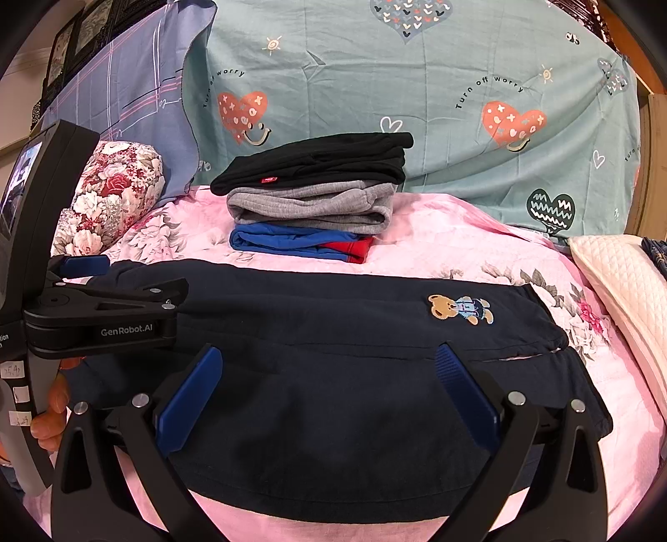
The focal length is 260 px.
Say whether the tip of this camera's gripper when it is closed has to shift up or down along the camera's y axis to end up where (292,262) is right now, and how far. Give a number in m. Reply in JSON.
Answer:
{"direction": "up", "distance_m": 0.049}

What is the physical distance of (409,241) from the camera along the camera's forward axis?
38.8 centimetres

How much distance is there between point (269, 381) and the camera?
0.185m

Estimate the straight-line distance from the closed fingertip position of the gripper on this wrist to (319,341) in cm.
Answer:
9.1

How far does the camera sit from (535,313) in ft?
0.781

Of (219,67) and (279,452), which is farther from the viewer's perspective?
(219,67)

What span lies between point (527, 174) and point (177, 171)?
2.657 ft

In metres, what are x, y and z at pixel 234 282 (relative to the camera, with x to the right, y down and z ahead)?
(-0.110, 0.013, 0.282)

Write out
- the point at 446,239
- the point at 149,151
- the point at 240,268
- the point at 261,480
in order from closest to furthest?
the point at 261,480 → the point at 240,268 → the point at 446,239 → the point at 149,151

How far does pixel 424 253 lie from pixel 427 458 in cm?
28.7

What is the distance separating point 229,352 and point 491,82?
0.619 meters

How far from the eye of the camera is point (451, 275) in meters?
0.326

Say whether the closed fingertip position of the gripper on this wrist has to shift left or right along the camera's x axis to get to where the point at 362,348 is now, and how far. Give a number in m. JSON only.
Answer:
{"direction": "right", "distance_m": 0.027}

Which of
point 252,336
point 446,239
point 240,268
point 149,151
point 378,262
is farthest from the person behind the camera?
point 149,151

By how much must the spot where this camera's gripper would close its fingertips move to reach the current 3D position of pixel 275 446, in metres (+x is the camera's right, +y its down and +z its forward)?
(-0.038, 0.083, 0.014)

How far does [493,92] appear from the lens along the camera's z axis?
0.337 m

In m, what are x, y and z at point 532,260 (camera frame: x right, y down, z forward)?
(0.361, -0.019, 0.354)

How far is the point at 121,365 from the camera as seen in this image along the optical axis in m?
0.171

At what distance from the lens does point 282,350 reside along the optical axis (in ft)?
0.688

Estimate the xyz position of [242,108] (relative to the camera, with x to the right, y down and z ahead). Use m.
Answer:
(-0.194, -0.363, 0.463)

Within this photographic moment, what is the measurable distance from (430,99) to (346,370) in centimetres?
48.8

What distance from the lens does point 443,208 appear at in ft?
1.425

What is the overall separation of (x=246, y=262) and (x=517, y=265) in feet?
1.409

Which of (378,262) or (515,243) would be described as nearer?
(378,262)

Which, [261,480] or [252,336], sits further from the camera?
[252,336]

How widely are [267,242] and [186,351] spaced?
0.661ft

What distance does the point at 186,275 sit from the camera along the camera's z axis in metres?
0.275
